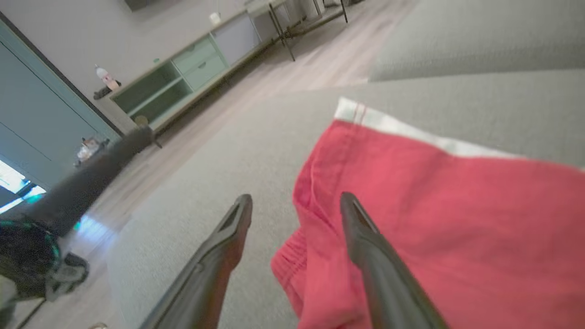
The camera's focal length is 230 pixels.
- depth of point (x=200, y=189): 34 centimetres
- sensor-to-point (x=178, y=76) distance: 190 centimetres
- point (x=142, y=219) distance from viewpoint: 38 centimetres
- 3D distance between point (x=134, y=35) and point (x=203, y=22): 63 centimetres
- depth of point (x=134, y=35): 172 centimetres
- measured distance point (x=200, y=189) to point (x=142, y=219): 13 centimetres
